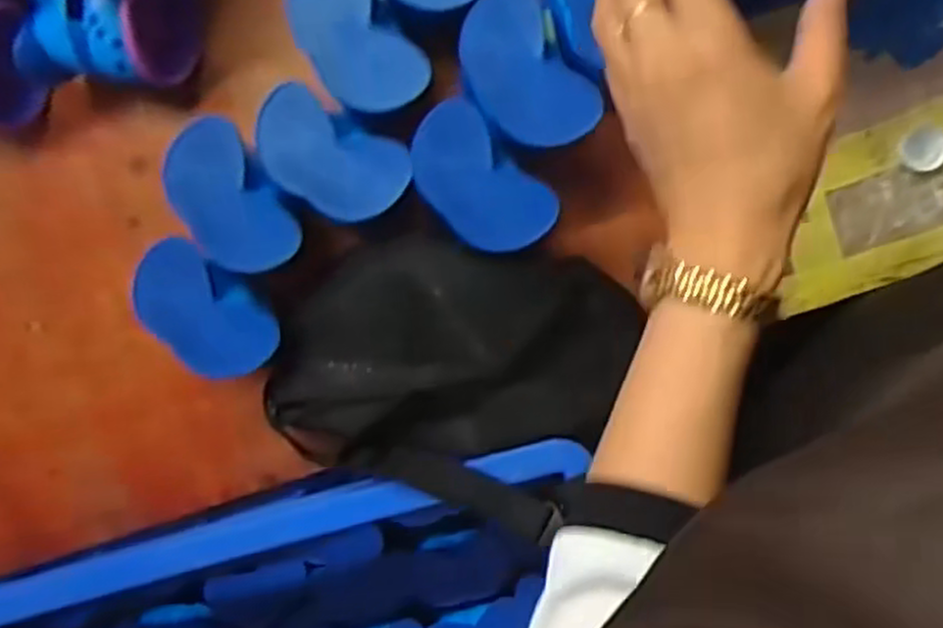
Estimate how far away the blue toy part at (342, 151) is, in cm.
47.3
